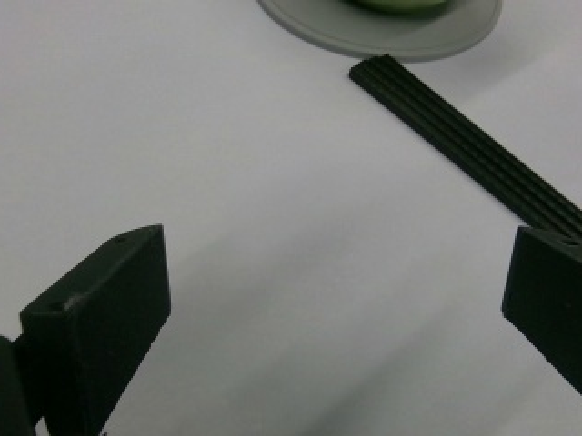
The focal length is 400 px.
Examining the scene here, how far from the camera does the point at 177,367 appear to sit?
0.435 ft

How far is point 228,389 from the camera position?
0.13 metres

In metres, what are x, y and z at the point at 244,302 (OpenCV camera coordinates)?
(-0.017, 0.031, 0.144)

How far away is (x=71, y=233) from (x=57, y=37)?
0.12 meters

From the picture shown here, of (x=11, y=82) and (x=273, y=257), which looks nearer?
(x=273, y=257)

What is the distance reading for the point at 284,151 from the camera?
0.18m

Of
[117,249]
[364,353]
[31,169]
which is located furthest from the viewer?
[31,169]

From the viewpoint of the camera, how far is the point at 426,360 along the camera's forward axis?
0.448 feet

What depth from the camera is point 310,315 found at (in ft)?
0.47

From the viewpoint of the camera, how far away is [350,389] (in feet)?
0.43

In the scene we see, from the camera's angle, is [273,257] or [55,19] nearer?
[273,257]

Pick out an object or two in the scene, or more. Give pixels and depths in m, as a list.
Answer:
- strip [499,168]: 0.176 m

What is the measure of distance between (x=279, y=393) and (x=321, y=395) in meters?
0.01

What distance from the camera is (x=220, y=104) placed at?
192 mm

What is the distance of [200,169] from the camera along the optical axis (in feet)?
0.56

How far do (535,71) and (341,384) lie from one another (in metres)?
0.20

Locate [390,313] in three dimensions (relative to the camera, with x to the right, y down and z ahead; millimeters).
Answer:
(37, 35, 144)

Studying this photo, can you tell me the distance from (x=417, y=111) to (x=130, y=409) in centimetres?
17.2
